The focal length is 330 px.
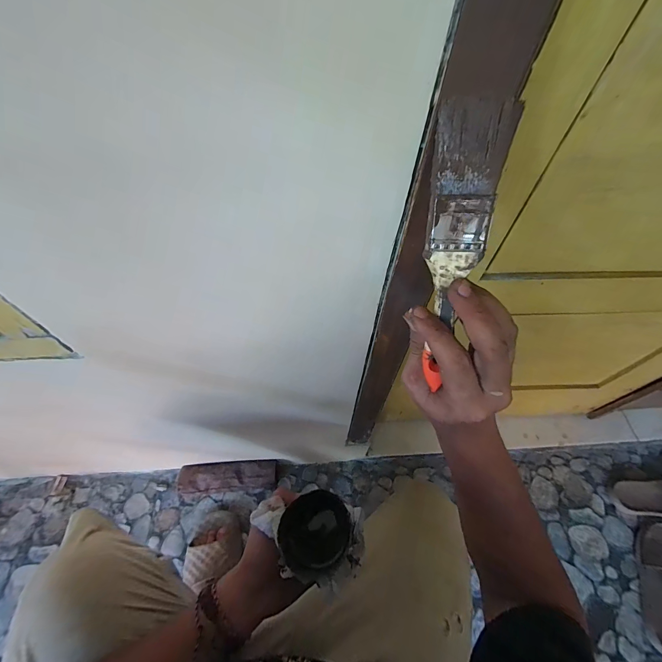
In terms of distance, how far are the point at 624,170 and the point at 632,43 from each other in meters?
0.110

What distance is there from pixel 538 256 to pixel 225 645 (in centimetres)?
50.9

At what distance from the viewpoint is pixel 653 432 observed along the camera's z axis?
0.831 meters

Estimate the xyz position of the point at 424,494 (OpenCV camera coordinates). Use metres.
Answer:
(0.178, 0.311, 0.622)

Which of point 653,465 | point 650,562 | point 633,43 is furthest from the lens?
point 653,465

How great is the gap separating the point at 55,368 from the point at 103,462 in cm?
33.5

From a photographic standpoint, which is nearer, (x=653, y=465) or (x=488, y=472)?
(x=488, y=472)

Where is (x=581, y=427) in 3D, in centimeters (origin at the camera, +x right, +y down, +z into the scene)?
(63.4, 24.5, 82.7)

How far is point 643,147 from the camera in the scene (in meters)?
0.274

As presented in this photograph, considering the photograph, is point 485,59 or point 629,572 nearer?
point 485,59

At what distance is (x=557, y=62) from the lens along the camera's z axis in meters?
0.216

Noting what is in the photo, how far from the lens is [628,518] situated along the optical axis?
29.42 inches

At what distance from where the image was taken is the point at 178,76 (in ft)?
1.662

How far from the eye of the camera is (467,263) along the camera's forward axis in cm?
20.0

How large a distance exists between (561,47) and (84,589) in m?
0.612

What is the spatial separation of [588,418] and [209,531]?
37.51 inches

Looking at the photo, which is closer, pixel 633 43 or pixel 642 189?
pixel 633 43

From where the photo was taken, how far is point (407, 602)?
17.64 inches

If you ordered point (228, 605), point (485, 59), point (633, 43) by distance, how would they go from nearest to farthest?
point (485, 59) → point (633, 43) → point (228, 605)

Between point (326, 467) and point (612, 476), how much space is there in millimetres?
704

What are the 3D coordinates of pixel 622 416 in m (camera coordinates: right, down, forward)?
(0.751, 0.220, 0.842)

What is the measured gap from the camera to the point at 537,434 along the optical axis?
0.822 m

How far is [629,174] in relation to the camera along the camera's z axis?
294 millimetres
